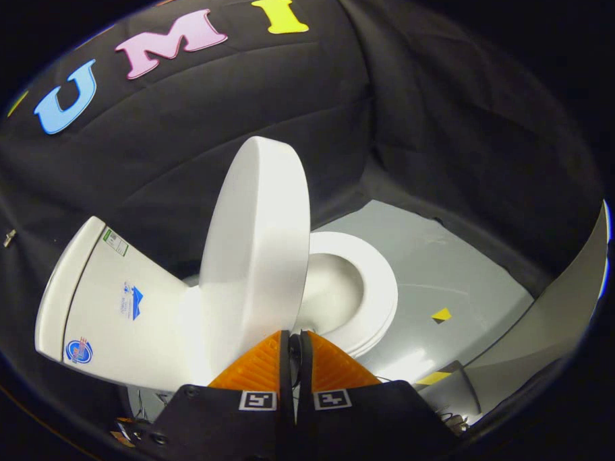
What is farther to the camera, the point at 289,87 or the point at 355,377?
the point at 289,87

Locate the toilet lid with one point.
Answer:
(258, 247)

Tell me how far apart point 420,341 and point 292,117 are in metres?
1.052

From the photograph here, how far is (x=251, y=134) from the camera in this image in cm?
72.0

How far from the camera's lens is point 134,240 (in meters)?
0.737

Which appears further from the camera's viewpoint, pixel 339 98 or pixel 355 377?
pixel 339 98

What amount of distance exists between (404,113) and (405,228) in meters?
0.608

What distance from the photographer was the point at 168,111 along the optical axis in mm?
510

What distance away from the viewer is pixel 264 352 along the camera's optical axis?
0.106 metres

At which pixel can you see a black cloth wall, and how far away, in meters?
[179,160], 0.650 meters

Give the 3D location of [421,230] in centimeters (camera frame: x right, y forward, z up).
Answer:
(53.1, 93.8, 0.9)

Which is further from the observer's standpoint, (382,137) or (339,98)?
(382,137)

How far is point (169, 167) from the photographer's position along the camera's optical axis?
2.121ft

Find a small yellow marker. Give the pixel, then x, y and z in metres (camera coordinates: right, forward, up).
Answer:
(440,315), at (0.506, 0.658, -0.352)

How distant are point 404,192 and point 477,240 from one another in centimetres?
49.4

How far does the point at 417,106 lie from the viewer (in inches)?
27.62

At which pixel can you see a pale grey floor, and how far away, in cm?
(448,268), 77.8 cm

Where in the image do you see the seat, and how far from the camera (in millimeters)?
(377, 288), 395 millimeters

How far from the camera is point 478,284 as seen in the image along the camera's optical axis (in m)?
0.685

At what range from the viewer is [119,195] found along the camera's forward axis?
59.3 centimetres

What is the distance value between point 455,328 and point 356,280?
543 millimetres

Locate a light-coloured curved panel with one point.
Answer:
(557,315)

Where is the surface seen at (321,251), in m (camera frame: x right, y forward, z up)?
(0.033, 0.490, -0.052)
